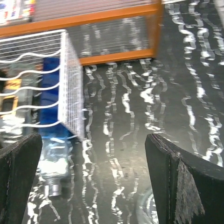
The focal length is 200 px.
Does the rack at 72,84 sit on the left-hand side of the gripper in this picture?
Yes
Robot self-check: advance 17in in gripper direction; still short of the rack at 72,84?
No
